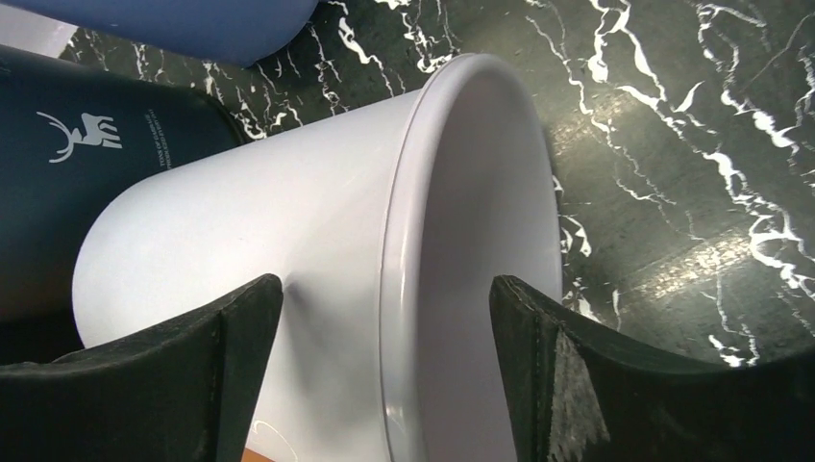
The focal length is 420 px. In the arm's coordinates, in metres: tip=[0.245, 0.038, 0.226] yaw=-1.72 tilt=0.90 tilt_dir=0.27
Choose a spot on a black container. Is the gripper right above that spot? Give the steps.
Black container: pixel (100, 129)
Where the gripper would land: (384, 283)
Gap right in the picture ≈ -0.279 m
Gap up in the picture ≈ 0.084 m
Picture right, in the arm's axes = (cos(yaw), sin(yaw)) = (cos(-1.72), sin(-1.72)) = (-0.149, -0.989)
Picture up, in the arm's axes = (-sin(yaw), cos(yaw)) = (0.989, -0.149)
Move = gap right · picture right + gap up · picture up = -0.279 · (-0.149, -0.989) + 0.084 · (0.989, -0.149) = (0.125, 0.263) m
Target = tip + move = (0.245, 0.038) + (0.125, 0.263) = (0.370, 0.301) m
Length of the move = √(0.125² + 0.263²) = 0.291 m
Lined up (within 0.02 m)? 0.291 ≥ 0.02, so no
